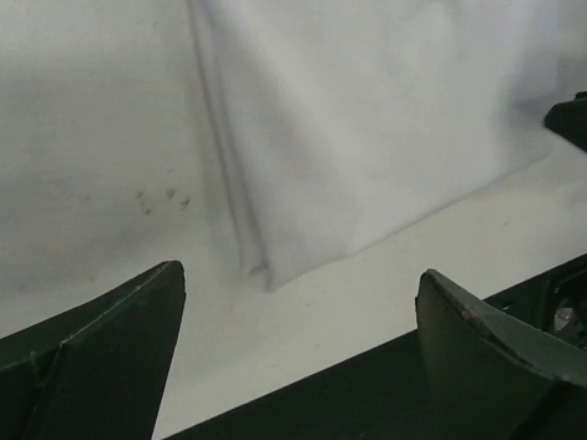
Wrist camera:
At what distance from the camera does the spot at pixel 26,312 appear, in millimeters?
184 millimeters

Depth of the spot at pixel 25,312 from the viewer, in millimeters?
184 millimeters

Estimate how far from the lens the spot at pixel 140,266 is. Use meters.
0.203 meters

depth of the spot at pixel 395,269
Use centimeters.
29.1 centimeters

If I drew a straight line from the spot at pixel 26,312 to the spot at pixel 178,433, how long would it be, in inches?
3.9 inches

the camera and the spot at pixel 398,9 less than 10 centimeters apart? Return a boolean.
false

